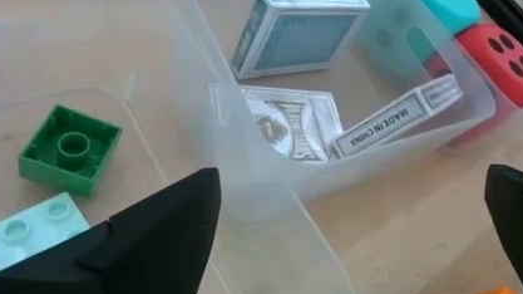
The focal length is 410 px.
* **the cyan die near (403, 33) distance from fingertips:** 249 millimetres
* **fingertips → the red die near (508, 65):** 261 millimetres
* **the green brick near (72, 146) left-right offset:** 125 millimetres left
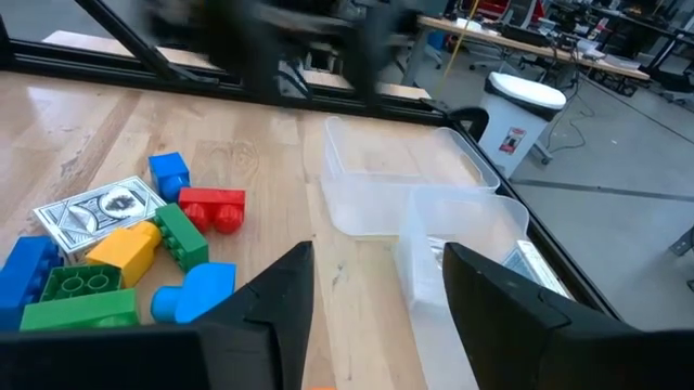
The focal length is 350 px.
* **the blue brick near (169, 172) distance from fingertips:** 328 millimetres
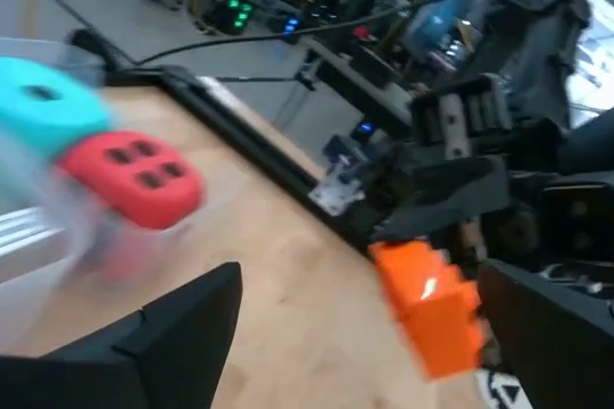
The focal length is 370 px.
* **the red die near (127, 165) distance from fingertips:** 195 millimetres
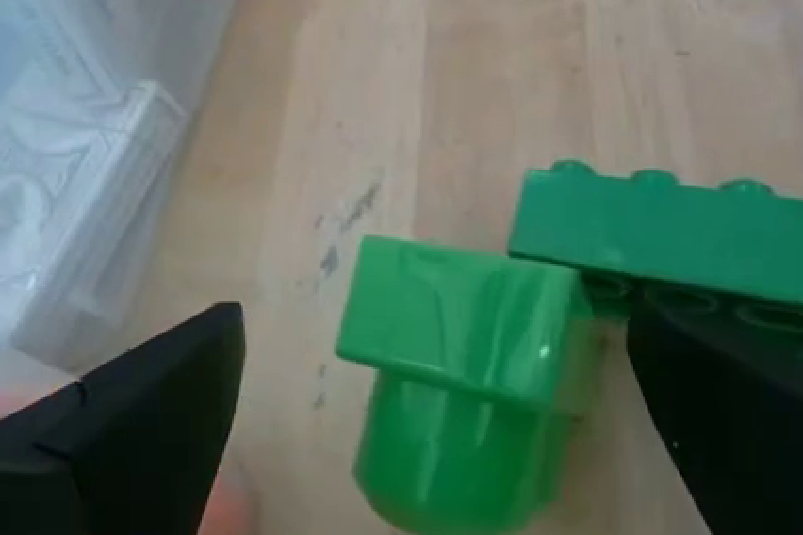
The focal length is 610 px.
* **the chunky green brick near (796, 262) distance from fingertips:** 61 millimetres
